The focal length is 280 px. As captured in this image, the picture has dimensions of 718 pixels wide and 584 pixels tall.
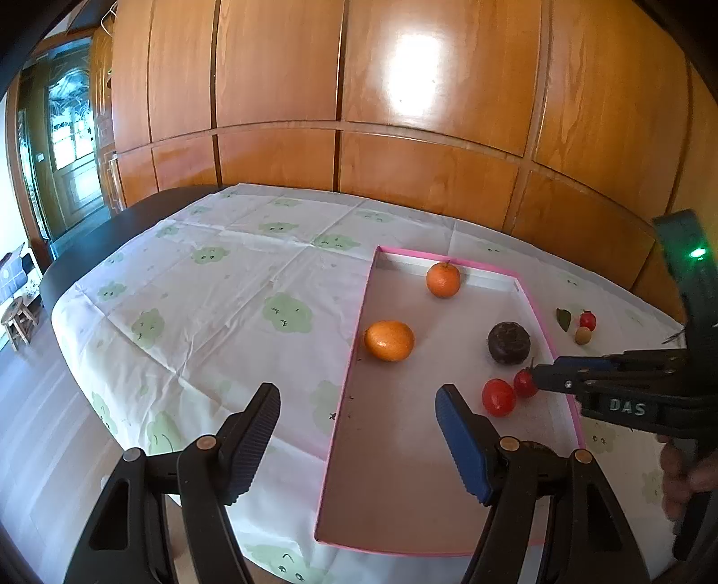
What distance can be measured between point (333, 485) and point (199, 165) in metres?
0.889

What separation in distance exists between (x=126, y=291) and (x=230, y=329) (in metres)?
0.209

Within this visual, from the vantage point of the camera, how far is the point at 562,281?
1.242 feet

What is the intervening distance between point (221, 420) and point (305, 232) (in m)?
0.307

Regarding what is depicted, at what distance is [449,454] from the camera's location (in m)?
0.171

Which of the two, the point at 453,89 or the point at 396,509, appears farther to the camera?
the point at 453,89

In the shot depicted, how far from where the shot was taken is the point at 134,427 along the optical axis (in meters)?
0.164

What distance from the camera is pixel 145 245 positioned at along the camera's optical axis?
386 millimetres

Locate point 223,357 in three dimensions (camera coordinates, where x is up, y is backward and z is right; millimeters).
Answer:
(-40, -226, -119)

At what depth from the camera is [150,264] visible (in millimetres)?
340

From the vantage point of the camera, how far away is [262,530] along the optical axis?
5.02 inches

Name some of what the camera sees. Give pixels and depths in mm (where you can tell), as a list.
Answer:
- pink-rimmed tray [348,387]
- dark fruit [509,342]: 225 mm

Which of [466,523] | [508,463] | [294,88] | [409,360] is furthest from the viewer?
[294,88]

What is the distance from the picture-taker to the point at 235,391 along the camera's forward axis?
201mm

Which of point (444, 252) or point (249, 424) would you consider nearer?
point (249, 424)

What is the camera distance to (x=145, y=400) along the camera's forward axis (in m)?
0.181

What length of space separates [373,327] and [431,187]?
0.417 m

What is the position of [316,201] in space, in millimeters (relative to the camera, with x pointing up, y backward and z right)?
(222, -516, -79)
